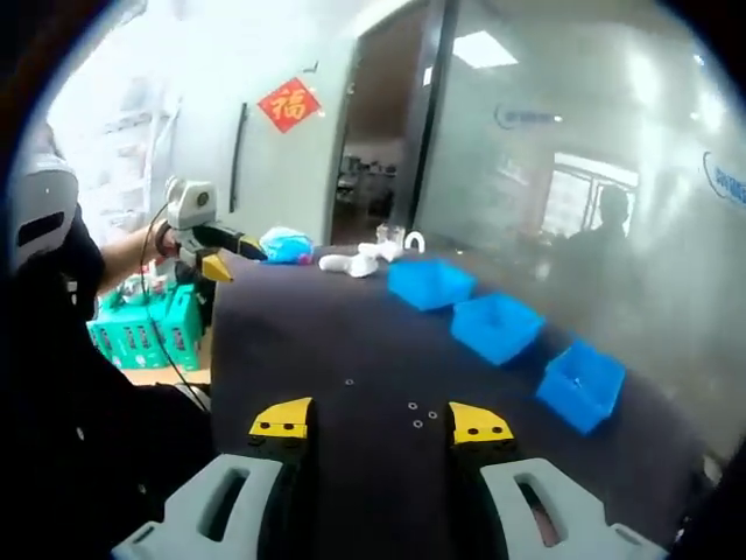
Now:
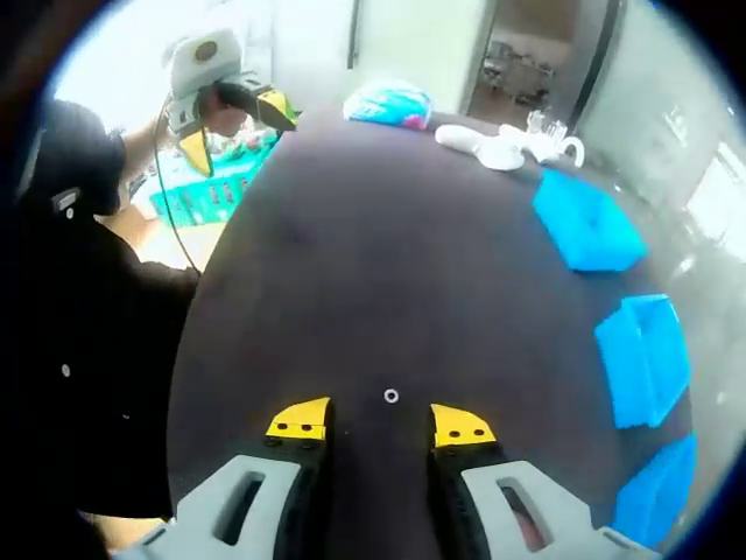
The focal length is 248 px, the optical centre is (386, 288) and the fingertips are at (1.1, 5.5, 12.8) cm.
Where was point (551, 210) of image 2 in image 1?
[402, 284]
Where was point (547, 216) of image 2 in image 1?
[399, 289]
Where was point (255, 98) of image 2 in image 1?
[237, 240]
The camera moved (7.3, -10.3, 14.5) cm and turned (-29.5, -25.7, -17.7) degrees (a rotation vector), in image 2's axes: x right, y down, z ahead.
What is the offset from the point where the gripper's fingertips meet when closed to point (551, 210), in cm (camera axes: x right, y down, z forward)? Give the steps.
Match in image 1: (402, 284)
Lens distortion: too large to triangulate
Depth ~ 23.2 cm
Right of the camera ~ 19.3 cm
Down from the camera ~ -9.1 cm
From the fingertips = (right, down, depth) - fingertips = (19.3, -9.1, 23.2) - (1.1, 5.5, 12.8) = (18.2, -14.6, 10.4) cm
Between the fingers? no
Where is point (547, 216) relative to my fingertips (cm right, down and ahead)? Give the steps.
Match in image 1: (399, 289)
Lens distortion: too large to triangulate
Depth ~ 24.2 cm
Right of the camera ~ 19.2 cm
Down from the camera ~ -8.6 cm
From the fingertips = (right, down, depth) - fingertips = (19.2, -8.6, 24.2) - (1.1, 5.5, 12.8) = (18.1, -14.1, 11.4) cm
Between the fingers? no
